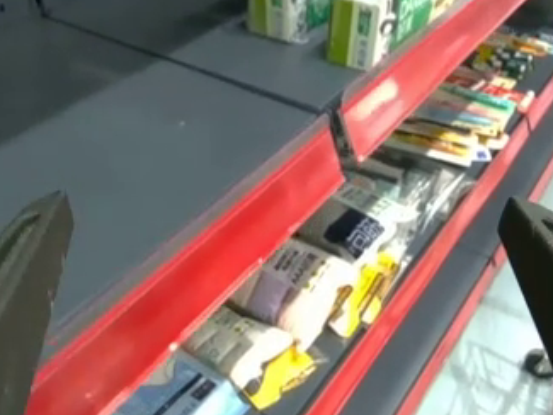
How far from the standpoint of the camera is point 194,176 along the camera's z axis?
1.023 ft

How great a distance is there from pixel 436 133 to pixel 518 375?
2.075 feet

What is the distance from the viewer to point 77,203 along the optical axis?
11.62 inches

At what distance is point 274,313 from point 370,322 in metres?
0.135

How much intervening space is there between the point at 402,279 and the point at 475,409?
59.5 centimetres

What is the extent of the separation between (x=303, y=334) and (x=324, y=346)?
45mm

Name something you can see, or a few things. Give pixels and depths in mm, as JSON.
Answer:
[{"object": "shelf", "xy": [165, 145], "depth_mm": 336}]

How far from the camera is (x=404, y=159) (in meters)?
0.970

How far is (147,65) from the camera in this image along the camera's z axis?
42.2 cm

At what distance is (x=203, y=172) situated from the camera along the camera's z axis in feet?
1.027

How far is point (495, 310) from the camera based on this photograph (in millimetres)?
1438

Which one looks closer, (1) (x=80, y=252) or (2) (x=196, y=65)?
(1) (x=80, y=252)

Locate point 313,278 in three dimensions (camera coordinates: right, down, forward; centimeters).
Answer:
(4.7, 9.3, 71.7)

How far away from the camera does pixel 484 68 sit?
1.321 metres

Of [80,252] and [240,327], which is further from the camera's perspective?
[240,327]

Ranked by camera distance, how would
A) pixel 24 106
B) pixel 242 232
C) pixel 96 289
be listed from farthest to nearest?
pixel 24 106, pixel 242 232, pixel 96 289

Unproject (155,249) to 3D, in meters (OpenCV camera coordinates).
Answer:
(-0.058, 0.021, 0.267)

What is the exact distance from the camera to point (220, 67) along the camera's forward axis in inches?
16.28
